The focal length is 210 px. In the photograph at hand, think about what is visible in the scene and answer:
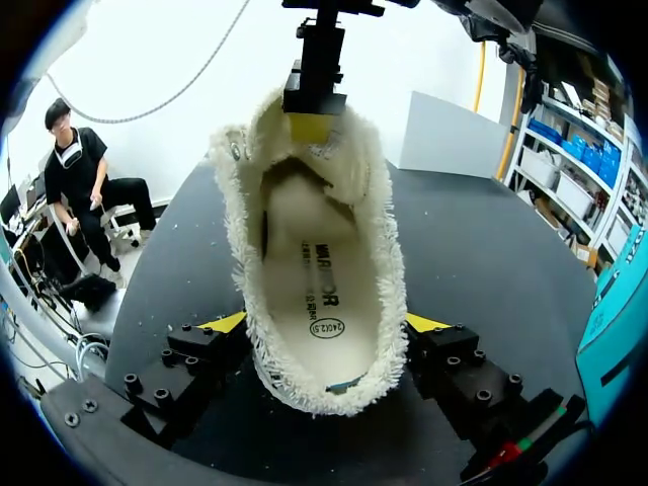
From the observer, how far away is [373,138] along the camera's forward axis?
0.102 m

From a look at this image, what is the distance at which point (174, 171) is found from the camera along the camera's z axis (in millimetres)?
1362

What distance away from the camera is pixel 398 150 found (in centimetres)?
32.9

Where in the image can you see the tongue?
(339, 162)

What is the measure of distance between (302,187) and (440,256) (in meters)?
0.138

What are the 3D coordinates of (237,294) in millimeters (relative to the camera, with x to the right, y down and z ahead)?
(-60, 38, 137)

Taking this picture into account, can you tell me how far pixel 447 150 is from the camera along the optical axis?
327 mm

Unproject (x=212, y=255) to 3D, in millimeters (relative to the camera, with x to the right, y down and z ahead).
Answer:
(-94, 13, 163)

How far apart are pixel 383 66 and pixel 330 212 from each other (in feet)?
5.343

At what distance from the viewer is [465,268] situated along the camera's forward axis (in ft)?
0.545

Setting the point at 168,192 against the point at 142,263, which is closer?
the point at 142,263

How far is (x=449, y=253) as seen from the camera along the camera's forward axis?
0.594 ft

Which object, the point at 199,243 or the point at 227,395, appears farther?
the point at 199,243

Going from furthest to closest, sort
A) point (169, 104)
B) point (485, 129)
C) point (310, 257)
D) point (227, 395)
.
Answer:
1. point (169, 104)
2. point (485, 129)
3. point (310, 257)
4. point (227, 395)

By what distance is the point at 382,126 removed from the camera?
0.364m

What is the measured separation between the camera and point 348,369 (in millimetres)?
81

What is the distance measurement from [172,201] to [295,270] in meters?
0.224

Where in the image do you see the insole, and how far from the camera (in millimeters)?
(319, 294), 116 millimeters

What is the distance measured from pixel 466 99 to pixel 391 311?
2.092 metres
